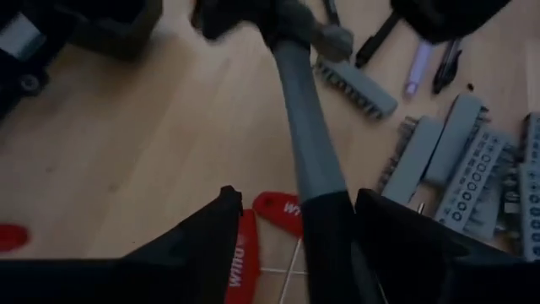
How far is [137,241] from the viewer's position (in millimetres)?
209

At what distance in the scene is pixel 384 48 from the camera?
26.3 cm

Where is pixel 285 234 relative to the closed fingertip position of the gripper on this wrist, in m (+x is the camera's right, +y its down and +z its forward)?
(0.000, 0.039, 0.090)

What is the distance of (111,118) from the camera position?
0.263 meters

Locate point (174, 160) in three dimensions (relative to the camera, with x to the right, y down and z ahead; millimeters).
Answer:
(-85, 5, 236)

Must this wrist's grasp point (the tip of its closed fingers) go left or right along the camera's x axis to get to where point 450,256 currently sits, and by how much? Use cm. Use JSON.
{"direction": "right", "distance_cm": 2.9}

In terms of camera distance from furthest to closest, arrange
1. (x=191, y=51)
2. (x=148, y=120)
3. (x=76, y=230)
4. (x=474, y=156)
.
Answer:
(x=191, y=51), (x=148, y=120), (x=76, y=230), (x=474, y=156)

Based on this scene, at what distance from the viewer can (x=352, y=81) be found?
0.235 metres

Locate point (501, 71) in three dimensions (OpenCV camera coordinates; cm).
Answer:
(20.2, -7.3, 23.7)

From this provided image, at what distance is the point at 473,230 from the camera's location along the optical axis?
17.9cm

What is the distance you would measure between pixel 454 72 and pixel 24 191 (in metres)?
0.391

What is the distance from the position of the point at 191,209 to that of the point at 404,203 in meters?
0.159

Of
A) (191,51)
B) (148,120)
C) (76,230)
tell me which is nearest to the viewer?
(76,230)

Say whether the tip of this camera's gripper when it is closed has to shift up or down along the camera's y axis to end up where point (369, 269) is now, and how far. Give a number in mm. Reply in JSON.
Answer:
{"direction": "down", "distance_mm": 20}

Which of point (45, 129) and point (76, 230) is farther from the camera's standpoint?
point (45, 129)

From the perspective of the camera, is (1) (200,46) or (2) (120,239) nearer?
(2) (120,239)

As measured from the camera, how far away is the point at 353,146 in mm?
223

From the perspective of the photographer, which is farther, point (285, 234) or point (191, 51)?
point (191, 51)

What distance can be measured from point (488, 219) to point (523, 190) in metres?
0.028

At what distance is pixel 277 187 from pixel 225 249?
0.435ft

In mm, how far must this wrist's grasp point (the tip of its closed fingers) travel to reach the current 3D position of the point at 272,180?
109

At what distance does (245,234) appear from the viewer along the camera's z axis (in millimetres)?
190

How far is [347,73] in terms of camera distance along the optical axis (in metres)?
0.239

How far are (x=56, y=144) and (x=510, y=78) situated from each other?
1.365 ft

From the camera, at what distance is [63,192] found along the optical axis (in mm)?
234

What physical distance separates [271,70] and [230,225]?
20.7cm

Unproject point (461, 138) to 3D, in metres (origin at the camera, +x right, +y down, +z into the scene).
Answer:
(0.144, -0.013, 0.207)
